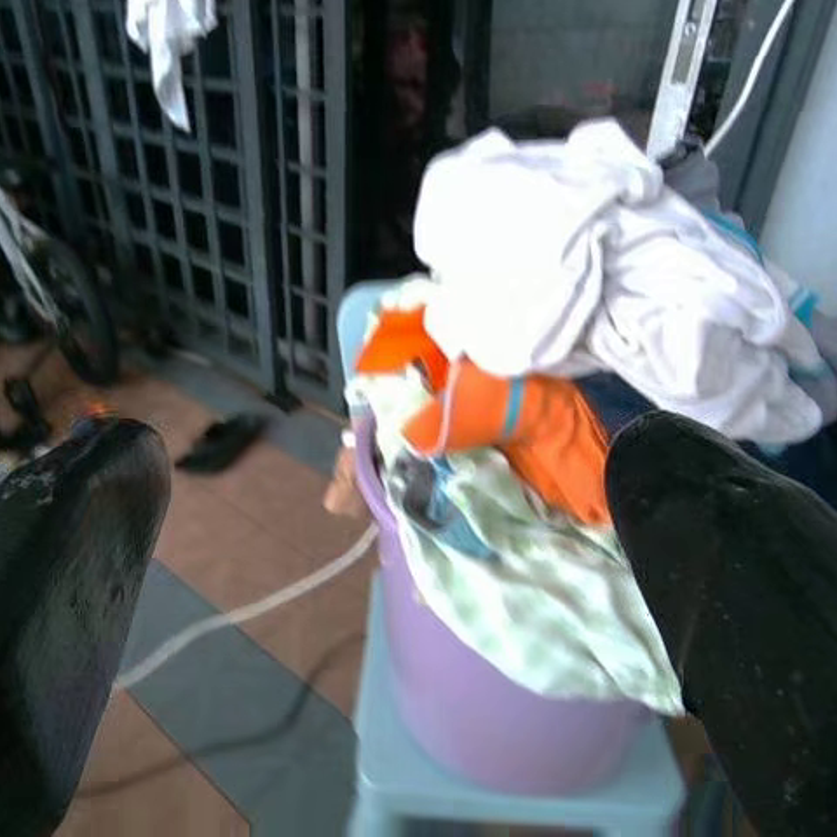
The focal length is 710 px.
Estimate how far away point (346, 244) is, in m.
1.37
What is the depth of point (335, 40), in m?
1.16
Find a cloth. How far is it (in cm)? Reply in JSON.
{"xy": [576, 269], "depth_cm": 37.7}
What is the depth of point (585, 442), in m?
0.43
